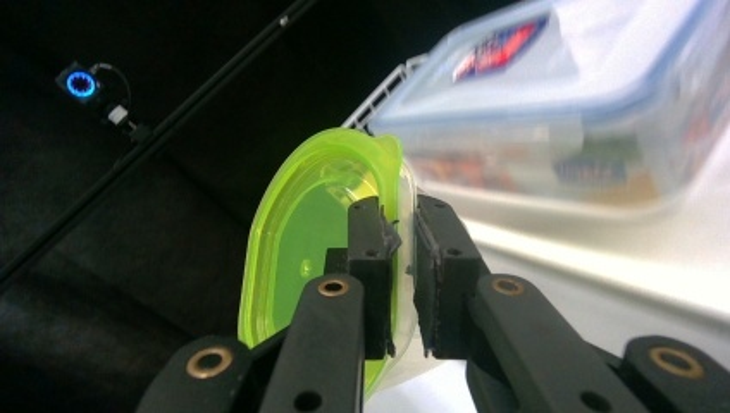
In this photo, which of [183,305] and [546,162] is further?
[183,305]

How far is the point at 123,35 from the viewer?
97.1 centimetres

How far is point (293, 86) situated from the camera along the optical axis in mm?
1211

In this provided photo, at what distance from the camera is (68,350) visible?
1024 millimetres

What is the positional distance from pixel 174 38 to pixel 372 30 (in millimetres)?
631

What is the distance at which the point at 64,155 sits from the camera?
959mm

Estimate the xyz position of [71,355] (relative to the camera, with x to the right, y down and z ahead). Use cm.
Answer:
(-81.2, 41.4, 102.9)

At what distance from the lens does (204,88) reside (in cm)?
105.5

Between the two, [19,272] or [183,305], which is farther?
[183,305]

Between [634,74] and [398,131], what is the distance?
14.2cm

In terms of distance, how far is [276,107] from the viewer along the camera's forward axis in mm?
1202

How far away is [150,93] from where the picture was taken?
1.02 m

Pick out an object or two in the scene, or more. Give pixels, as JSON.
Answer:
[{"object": "clear food box", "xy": [569, 110]}, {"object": "green lid", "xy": [322, 258]}]

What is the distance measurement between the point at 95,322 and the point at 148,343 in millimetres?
154

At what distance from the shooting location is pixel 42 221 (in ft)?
3.13

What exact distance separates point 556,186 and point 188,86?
1114 millimetres

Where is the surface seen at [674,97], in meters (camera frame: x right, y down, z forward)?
(0.111, -0.039, 0.133)

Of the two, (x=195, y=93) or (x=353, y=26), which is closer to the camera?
(x=195, y=93)
